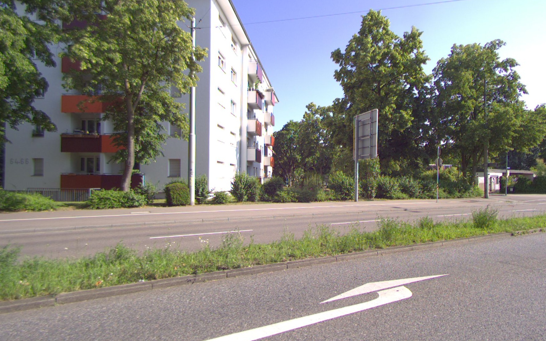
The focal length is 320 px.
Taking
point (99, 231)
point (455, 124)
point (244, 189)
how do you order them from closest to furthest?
point (99, 231)
point (244, 189)
point (455, 124)

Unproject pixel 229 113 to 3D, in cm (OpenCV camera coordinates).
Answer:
(-368, -468, 2773)

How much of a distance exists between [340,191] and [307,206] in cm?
636

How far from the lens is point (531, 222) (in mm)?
9398

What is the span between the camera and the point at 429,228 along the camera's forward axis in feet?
24.8

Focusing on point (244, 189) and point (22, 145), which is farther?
point (22, 145)

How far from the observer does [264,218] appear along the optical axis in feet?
41.0

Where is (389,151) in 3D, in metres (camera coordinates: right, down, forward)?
(11.30, -1.80, 30.56)

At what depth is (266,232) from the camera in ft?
28.2

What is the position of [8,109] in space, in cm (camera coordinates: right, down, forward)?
(-1091, -242, 1400)

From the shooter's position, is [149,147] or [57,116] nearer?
[149,147]

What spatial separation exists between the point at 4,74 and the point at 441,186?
29.1 meters

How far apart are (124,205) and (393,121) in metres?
27.5

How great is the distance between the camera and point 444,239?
23.4 ft

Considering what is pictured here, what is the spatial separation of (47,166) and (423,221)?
2520cm

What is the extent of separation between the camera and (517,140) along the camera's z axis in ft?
92.7

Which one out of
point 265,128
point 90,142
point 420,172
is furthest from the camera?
point 420,172

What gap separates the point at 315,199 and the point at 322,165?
3501cm

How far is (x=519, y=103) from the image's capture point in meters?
29.9

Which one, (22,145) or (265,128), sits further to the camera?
(265,128)

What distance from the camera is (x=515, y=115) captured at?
2775 cm

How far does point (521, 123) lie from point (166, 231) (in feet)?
99.2

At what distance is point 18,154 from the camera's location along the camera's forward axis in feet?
78.7
